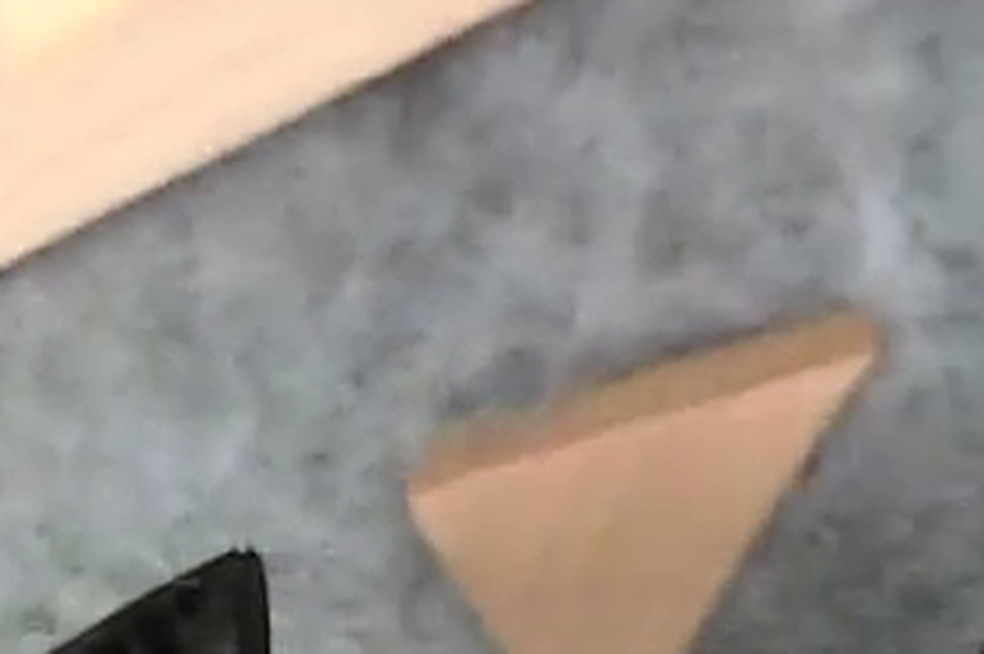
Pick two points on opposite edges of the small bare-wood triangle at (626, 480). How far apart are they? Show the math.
True size ≈ 2.0 cm
Opposite edges: (522, 412), (745, 558)
Apparent size = sqrt((745 - 522)^2 + (558 - 412)^2) = 267 px
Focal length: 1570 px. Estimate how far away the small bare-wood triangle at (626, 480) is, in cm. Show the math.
Distance = focal length * true size / apparent size = 1570 * 2.0 / 267 = 11.8 cm
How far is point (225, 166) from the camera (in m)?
0.118
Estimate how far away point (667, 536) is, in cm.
12.0
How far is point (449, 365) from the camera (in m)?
0.123
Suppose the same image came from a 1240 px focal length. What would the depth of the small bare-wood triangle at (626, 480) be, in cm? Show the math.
Distance = focal length * true size / apparent size = 1240 * 2.0 / 267 = 9.3 cm
